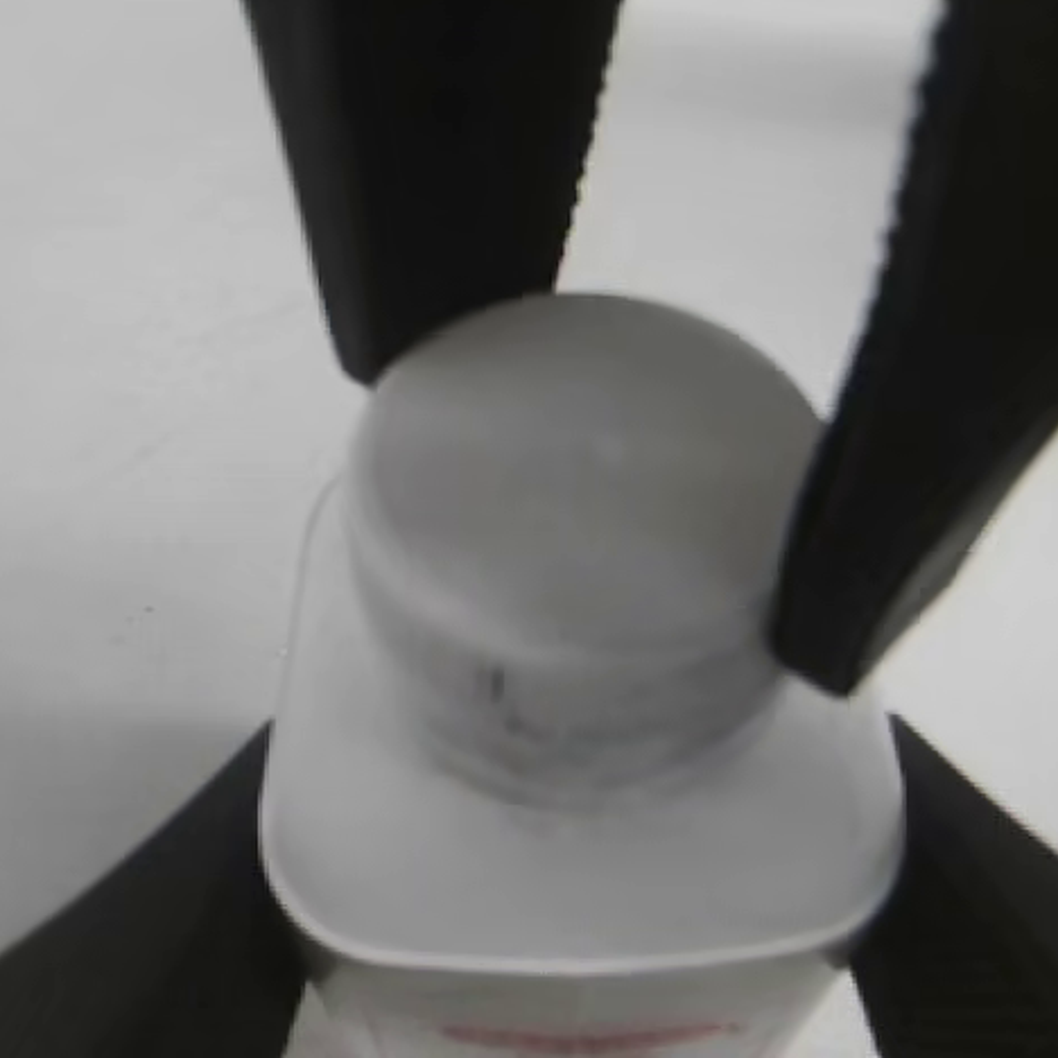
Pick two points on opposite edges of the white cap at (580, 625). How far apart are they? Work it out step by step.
Real size: about 5.4 cm
Edge pixels: (580, 297), (580, 970)
Apparent size = 970 - 297 = 673 px
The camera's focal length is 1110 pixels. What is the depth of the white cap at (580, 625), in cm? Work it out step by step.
Depth = focal length * real size / apparent size = 1110 * 5.4 / 673 = 8.9 cm
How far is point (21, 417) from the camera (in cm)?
21.8
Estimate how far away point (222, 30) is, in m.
0.298
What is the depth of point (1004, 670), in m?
0.195
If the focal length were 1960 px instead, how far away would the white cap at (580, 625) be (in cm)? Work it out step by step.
Depth = focal length * real size / apparent size = 1960 * 5.4 / 673 = 15.7 cm
